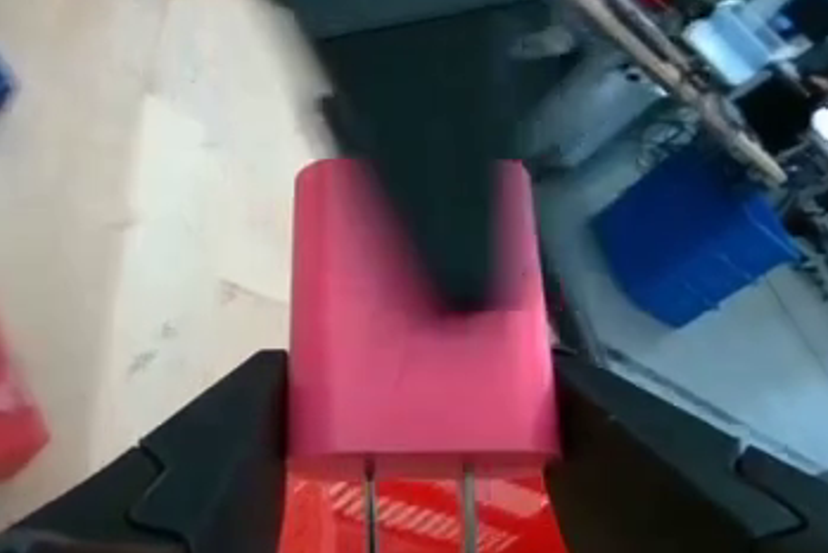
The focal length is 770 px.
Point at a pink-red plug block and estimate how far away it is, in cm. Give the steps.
Pixel: (418, 378)
Endpoints: (293, 318), (544, 318)
Size in the image = 544 - 293 = 251 px
True size ≈ 3.0 cm
Depth = focal length * true size / size in the image = 770 * 3.0 / 251 = 9.2 cm
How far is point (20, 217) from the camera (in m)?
0.28
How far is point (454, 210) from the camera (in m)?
0.09
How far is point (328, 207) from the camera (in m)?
0.10
